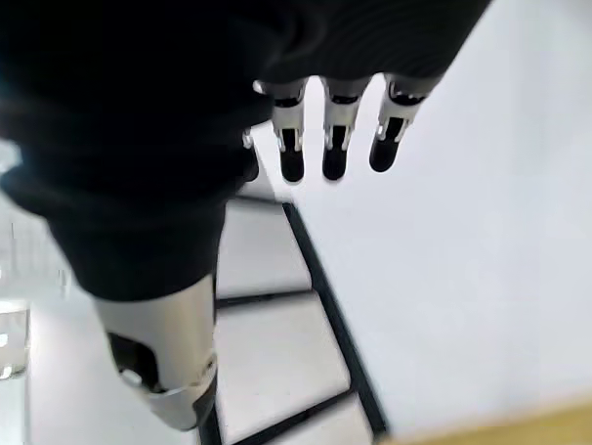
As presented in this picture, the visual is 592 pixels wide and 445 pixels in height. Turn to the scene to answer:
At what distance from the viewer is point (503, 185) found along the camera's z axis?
0.46 metres

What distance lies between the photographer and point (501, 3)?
46.7 cm

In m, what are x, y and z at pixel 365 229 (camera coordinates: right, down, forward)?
(0.136, 0.014, 0.619)

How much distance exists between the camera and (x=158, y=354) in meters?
0.06

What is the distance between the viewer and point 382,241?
1.932ft

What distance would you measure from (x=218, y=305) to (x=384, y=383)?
1.057 ft

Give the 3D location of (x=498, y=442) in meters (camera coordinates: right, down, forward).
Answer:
(0.242, 0.263, 0.374)

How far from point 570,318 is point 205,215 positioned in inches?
19.25

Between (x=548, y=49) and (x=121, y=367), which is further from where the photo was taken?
(x=548, y=49)

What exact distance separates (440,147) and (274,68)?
0.52 meters

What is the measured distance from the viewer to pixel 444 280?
50.0cm

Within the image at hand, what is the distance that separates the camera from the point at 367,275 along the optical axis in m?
0.60

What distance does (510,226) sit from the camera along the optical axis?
1.462 ft

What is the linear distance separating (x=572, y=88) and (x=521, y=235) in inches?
7.39

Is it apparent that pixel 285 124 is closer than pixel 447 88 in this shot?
Yes

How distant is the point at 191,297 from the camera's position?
0.06 meters

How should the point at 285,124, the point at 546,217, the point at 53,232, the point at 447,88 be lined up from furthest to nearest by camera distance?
the point at 447,88
the point at 546,217
the point at 285,124
the point at 53,232

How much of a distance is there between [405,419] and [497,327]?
0.21 m

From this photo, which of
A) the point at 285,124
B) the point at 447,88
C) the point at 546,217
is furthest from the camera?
the point at 447,88

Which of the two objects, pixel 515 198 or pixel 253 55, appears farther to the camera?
pixel 515 198

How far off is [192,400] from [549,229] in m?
0.48

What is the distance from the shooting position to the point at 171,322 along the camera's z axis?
60 millimetres

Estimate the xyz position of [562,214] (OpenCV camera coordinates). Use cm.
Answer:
(32.7, -0.9, 40.7)
